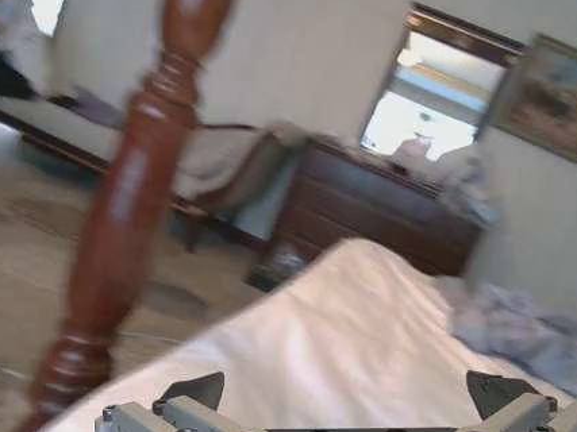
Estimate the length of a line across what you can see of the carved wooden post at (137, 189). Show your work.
Actual size ≈ 7.3 cm
Edges: (106, 179), (167, 199)
Size in the image = √((167 - 106)² + (199 - 179)²) = 64 px
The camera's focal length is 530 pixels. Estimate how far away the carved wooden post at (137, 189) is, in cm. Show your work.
Distance from the camera = focal length · actual size / size in the image = 530 · 7.3 / 64 = 60.5 cm
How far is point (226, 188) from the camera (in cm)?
294.6
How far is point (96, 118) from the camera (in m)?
3.468
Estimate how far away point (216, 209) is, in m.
3.015
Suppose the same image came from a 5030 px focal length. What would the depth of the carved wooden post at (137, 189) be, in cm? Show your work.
Distance from the camera = focal length · actual size / size in the image = 5030 · 7.3 / 64 = 573.7 cm
